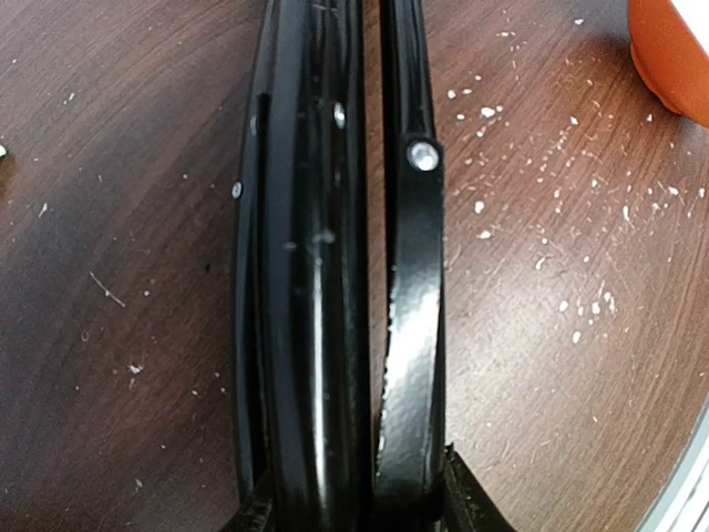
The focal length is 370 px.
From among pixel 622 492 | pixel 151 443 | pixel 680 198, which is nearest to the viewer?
pixel 151 443

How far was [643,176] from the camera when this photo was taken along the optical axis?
0.138m

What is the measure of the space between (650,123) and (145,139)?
0.232 m

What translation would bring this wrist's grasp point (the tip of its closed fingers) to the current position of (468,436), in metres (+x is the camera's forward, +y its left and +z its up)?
(0.019, -0.033, -0.001)

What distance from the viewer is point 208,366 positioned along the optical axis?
0.342 feet

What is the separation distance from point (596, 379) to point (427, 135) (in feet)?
0.376

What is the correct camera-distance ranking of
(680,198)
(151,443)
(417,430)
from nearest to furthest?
1. (417,430)
2. (151,443)
3. (680,198)

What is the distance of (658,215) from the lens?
5.39 inches

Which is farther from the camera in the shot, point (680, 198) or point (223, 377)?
point (680, 198)

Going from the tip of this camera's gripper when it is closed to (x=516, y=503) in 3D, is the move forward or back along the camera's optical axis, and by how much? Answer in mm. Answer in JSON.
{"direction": "forward", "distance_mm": 19}

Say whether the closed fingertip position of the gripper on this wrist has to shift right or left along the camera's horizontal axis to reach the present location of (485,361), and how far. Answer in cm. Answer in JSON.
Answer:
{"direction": "right", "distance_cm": 3.9}

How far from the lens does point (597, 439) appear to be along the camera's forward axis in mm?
120

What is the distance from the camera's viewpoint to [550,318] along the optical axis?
0.122 metres

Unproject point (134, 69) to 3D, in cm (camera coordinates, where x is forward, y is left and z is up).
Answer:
(11.1, 9.0, 8.1)

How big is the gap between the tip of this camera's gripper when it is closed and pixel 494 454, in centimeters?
4.9

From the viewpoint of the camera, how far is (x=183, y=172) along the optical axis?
4.32 inches

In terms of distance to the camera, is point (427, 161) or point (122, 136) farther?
point (122, 136)

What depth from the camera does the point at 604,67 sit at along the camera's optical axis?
144 mm

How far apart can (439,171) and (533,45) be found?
0.123 m

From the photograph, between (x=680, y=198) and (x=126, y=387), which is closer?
(x=126, y=387)

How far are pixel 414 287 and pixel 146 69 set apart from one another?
0.131 meters

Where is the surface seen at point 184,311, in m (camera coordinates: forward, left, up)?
(0.105, 0.055, -0.011)

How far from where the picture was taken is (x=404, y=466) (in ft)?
0.215

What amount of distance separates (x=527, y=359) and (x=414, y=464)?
0.233 ft

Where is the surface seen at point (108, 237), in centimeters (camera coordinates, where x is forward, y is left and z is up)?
(10.4, 8.6, 1.3)

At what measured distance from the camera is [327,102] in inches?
2.40

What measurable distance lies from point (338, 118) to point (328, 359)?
42 mm
